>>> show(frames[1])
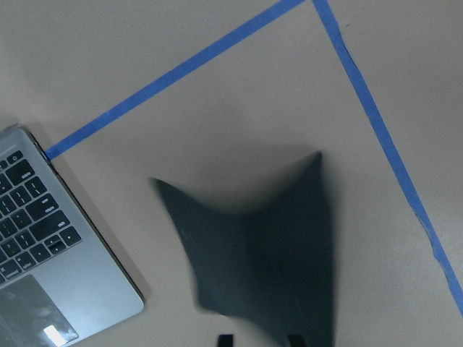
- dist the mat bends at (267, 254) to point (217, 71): 17 centimeters
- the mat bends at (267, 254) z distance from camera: 32 centimeters
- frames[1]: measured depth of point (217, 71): 28 centimeters
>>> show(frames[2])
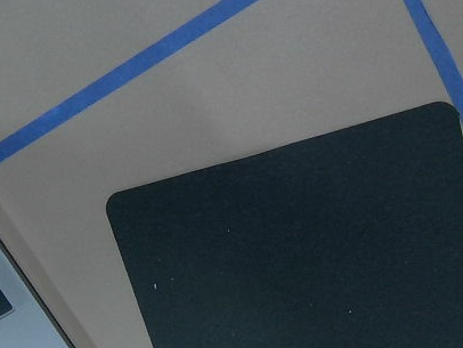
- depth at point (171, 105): 30 centimeters
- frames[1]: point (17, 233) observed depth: 33 centimeters
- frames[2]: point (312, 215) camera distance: 31 centimeters
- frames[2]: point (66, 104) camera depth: 30 centimeters
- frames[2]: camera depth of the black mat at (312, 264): 31 centimeters
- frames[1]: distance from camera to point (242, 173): 30 centimeters
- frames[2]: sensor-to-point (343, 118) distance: 30 centimeters
